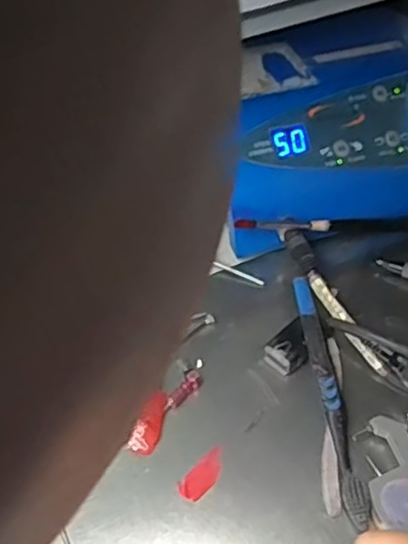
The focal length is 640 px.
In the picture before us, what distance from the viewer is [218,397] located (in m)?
0.391

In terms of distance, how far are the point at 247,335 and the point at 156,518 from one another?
138 mm

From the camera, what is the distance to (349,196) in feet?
1.548

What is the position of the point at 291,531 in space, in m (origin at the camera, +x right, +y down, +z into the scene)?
(0.047, 0.142, 0.327)

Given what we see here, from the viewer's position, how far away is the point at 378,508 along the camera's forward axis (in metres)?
0.318

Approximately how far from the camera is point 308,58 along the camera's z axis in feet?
1.643

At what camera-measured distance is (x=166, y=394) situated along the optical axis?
388mm

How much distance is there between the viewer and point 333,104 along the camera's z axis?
0.468 meters

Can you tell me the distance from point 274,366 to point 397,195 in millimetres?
173

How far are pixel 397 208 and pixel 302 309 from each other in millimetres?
134

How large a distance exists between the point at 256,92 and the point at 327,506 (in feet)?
0.942

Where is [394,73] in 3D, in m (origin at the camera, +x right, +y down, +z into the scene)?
(0.140, -0.140, 0.486)

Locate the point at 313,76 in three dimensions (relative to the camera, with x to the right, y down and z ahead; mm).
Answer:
(80, -135, 483)

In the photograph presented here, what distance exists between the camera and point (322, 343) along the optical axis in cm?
39.6

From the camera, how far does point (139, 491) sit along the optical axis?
349 mm

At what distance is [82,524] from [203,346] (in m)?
0.137

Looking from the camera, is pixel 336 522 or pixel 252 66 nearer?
pixel 336 522

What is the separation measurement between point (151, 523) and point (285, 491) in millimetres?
77

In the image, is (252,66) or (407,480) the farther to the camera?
(252,66)

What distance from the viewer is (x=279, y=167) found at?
0.449m
